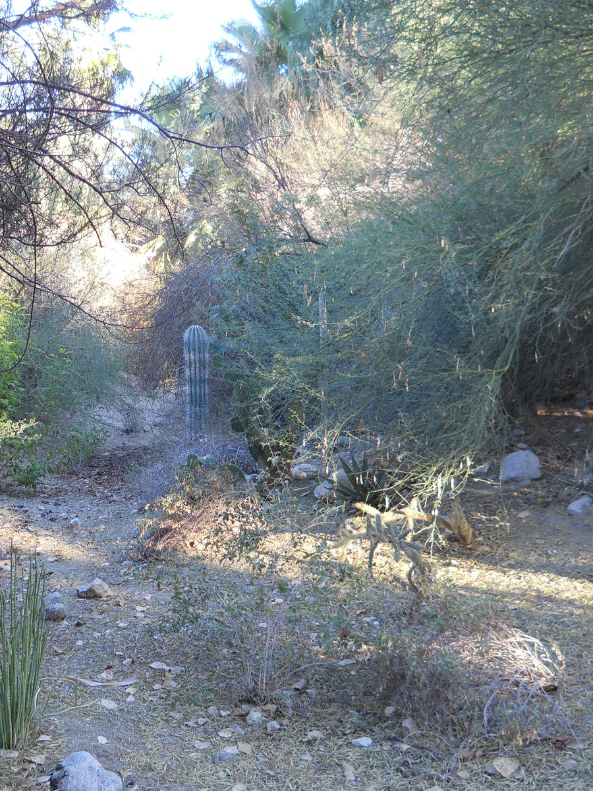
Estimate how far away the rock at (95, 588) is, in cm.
704.0
